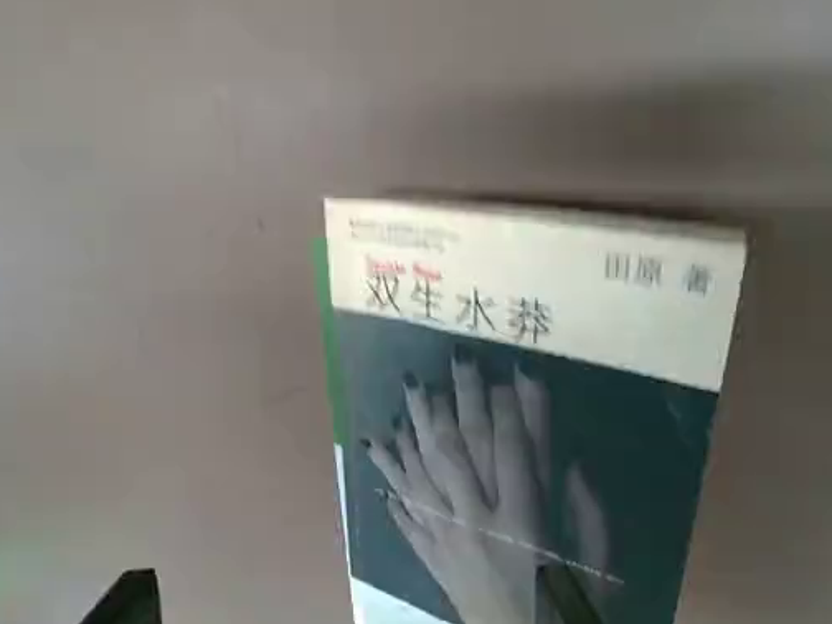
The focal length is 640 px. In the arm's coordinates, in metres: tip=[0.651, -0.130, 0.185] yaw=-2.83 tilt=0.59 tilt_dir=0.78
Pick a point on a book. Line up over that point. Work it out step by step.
Book: at (534, 441)
Where the gripper would land: (529, 385)
Error right in the image ~ 0.003 m
Error up in the image ~ -0.025 m
Image right, in the arm's axes = (cos(yaw), sin(yaw)) = (cos(-2.83), sin(-2.83)) = (-0.952, -0.307)
Image up, in the arm's axes = (-sin(yaw), cos(yaw)) = (0.307, -0.952)
Move = error right * image right + error up * image up = 0.003 * (-0.952, -0.307) + (-0.025) * (0.307, -0.952) = (-0.011, 0.023) m
Goal = tip + move = (0.651, -0.130) + (-0.011, 0.023) = (0.640, -0.107) m
Distance to move = sqrt((-0.011)**2 + 0.023**2) = 0.025 m
Lined up already (within 0.02 m)? 0.025 >= 0.02, so no
